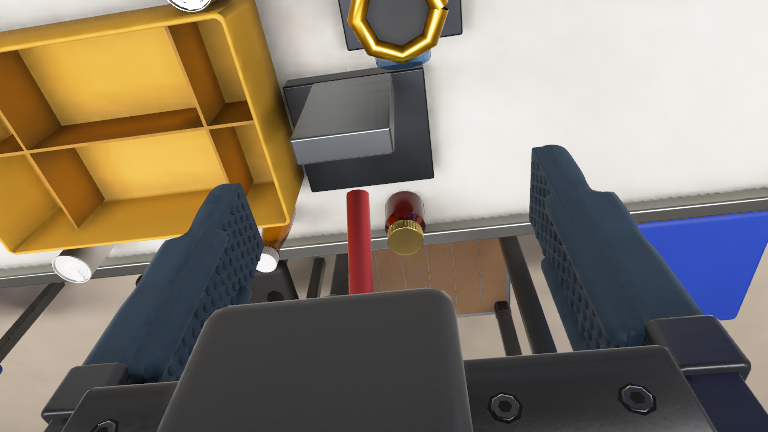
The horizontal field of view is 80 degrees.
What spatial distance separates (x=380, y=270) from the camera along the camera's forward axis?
1.66 m

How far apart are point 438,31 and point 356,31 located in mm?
67

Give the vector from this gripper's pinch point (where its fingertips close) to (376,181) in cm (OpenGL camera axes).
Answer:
(-1.2, 4.4, -50.3)

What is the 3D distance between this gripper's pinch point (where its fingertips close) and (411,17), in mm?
276

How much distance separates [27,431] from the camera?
259.4cm

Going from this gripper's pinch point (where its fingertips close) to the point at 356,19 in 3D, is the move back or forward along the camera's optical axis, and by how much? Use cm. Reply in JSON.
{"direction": "forward", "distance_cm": 21.5}

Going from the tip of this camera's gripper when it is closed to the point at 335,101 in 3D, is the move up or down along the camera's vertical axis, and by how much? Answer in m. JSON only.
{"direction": "up", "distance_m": 0.122}

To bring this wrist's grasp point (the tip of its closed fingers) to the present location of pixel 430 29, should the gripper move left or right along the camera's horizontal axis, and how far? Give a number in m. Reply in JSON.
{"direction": "right", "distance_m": 0.037}

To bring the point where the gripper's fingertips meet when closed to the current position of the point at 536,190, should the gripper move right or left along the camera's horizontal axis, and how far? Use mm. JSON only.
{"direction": "right", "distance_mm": 46}

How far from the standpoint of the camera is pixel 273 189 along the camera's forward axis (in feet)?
2.20

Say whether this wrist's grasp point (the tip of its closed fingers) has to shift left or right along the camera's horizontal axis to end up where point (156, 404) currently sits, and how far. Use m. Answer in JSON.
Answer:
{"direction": "left", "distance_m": 0.038}

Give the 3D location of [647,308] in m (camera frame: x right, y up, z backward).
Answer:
(0.049, -0.017, -0.087)

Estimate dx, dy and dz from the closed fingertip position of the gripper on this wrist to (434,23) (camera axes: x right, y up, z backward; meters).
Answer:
(0.040, 0.150, -0.215)

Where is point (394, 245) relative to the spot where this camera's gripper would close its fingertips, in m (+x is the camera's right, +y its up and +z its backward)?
(0.014, -0.047, -0.493)

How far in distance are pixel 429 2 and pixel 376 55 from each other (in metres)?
0.06

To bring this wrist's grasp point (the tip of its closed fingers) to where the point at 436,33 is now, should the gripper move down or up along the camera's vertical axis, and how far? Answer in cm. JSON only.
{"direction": "up", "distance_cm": 14.4}

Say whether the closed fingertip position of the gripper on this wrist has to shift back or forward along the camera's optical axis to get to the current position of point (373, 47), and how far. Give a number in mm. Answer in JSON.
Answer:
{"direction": "forward", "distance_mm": 227}

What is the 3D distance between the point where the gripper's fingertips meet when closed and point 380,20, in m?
0.28

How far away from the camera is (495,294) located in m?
1.71
